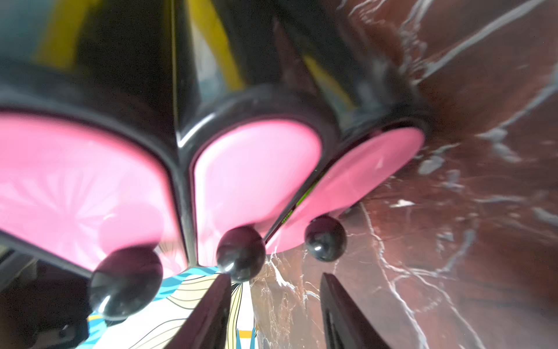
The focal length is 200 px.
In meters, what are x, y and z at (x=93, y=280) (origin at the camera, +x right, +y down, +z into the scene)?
(-0.083, 0.047, 0.090)

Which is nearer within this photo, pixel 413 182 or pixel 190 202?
pixel 190 202

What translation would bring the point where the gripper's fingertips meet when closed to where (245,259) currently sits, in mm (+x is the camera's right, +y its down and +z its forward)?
(-17, -4, 17)

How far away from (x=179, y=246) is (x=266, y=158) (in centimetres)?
8.4

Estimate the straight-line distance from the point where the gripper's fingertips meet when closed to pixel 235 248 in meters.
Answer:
0.030

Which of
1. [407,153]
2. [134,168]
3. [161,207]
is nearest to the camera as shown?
[134,168]

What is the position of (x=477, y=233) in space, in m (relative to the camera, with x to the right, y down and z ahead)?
(0.094, 0.027, 0.090)

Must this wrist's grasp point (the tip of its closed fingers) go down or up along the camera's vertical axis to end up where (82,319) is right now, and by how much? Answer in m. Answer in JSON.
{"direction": "down", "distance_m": 0.078}

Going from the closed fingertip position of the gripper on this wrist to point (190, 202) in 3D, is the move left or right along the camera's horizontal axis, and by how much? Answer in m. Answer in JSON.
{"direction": "left", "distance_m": 0.036}

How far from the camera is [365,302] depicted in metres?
0.153

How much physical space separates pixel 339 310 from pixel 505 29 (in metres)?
0.122

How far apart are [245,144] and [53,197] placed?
0.204 ft

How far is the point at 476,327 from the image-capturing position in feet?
0.304

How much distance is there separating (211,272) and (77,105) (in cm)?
58.9

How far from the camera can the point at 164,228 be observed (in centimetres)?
9.5

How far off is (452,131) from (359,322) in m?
0.094

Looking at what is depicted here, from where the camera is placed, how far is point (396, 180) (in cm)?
12.4

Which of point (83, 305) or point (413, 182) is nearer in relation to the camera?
point (413, 182)

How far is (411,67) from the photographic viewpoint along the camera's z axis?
112 millimetres

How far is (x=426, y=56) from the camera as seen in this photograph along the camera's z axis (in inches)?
4.13

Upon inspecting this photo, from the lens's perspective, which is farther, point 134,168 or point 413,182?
point 413,182

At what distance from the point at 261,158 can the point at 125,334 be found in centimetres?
61.1

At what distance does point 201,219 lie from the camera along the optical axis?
0.099 meters

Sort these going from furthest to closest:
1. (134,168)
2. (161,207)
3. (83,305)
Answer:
(83,305), (161,207), (134,168)

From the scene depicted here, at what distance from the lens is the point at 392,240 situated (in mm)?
129

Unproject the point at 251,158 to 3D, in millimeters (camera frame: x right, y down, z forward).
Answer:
(-8, -5, 69)

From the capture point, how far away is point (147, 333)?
1.501ft
